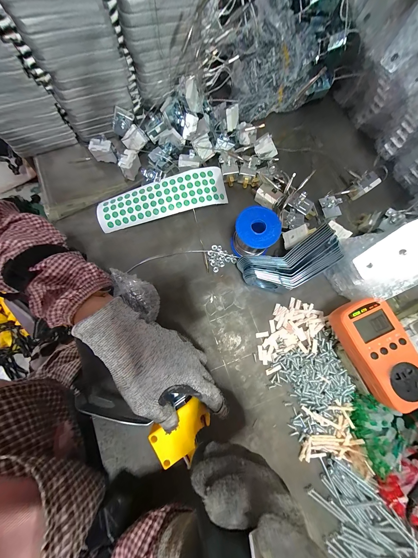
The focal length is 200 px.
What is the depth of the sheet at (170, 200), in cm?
32.9
